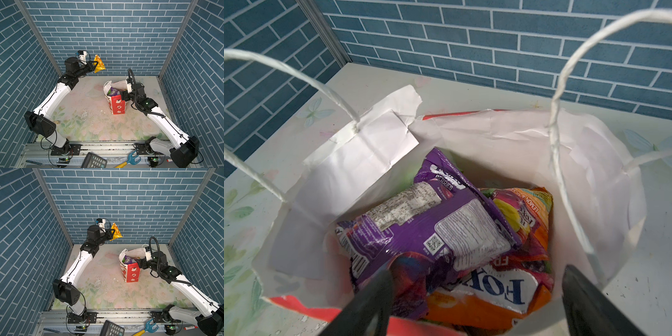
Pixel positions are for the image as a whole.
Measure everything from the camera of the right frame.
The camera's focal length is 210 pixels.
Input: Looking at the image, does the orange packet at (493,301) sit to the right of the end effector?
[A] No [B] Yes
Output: B
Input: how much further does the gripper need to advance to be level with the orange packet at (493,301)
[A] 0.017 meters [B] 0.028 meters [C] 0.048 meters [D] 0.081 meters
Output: C
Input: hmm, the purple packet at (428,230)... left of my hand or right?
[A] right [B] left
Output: B
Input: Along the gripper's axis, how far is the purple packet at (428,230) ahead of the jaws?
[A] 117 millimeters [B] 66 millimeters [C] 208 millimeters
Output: B
